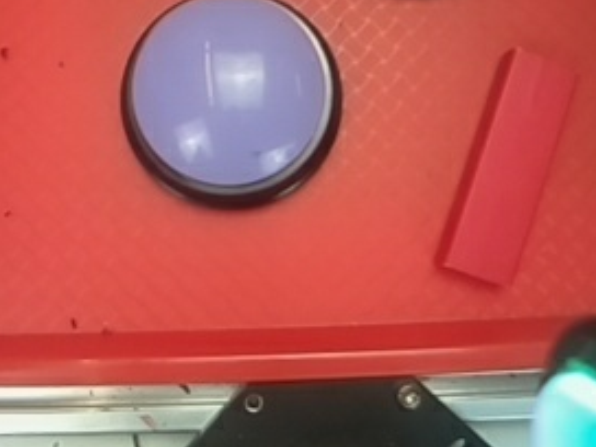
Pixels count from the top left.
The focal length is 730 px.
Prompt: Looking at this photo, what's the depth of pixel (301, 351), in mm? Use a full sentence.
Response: Measured from the camera, pixel (301, 351) is 279 millimetres away.

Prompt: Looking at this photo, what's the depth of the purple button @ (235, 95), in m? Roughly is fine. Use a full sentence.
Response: The range from the camera to the purple button @ (235, 95) is 0.27 metres.

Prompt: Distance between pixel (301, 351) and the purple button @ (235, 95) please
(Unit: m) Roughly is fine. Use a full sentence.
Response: The distance separating pixel (301, 351) and the purple button @ (235, 95) is roughly 0.10 metres.

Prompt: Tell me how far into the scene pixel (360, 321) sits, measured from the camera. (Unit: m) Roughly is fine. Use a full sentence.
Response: The camera sees pixel (360, 321) at a depth of 0.29 metres.

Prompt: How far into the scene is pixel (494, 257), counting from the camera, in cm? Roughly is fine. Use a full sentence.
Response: The z-distance from the camera to pixel (494, 257) is 29 centimetres.

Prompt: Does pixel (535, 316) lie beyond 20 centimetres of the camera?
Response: yes

